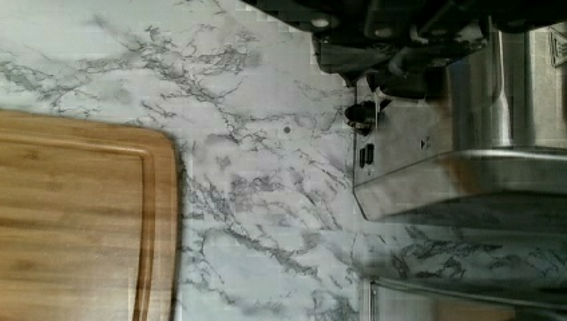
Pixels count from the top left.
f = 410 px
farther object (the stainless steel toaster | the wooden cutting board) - the wooden cutting board
